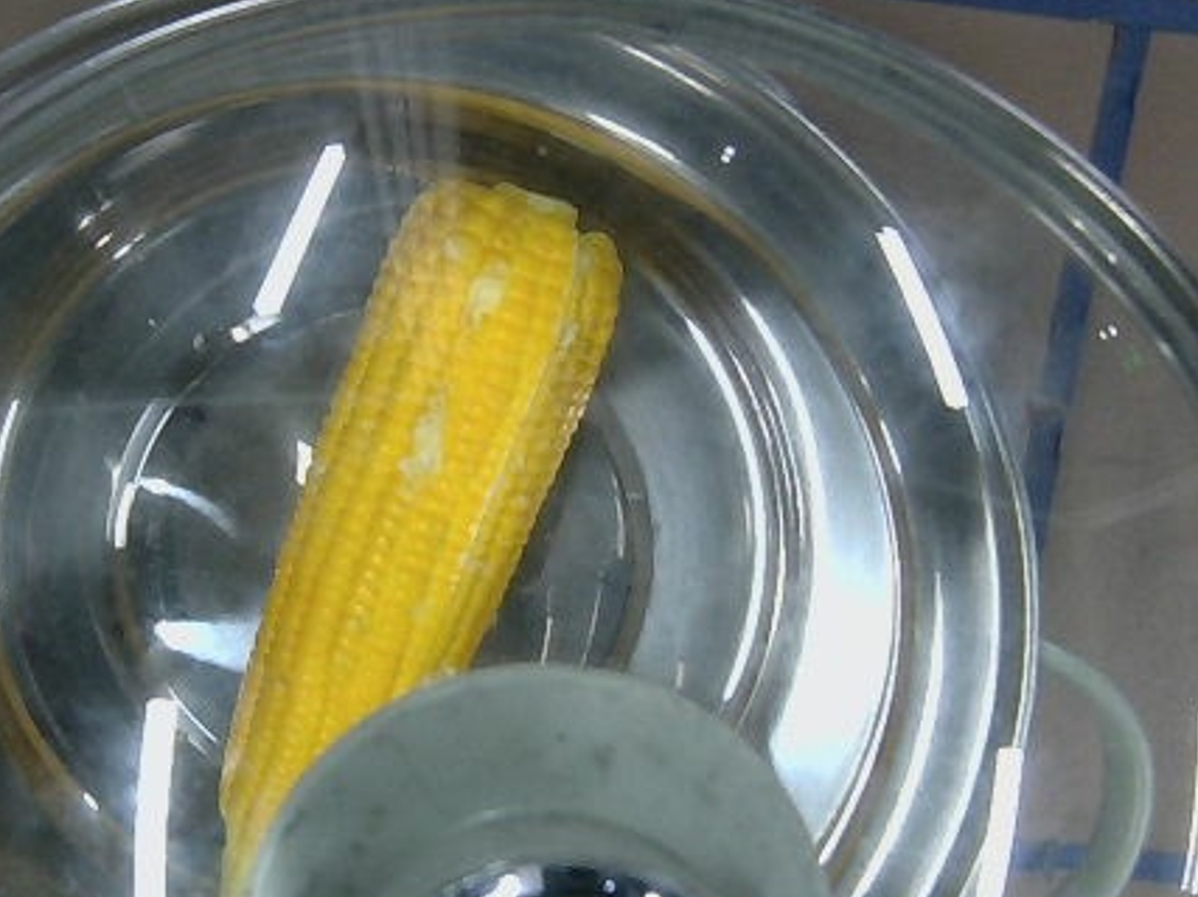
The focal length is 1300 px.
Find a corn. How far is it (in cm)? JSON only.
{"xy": [458, 405], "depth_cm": 26.1}
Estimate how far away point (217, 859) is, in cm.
27.7
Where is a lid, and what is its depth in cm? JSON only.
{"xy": [921, 405], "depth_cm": 23.5}
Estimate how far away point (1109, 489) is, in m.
0.328
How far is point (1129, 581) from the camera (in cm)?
33.5
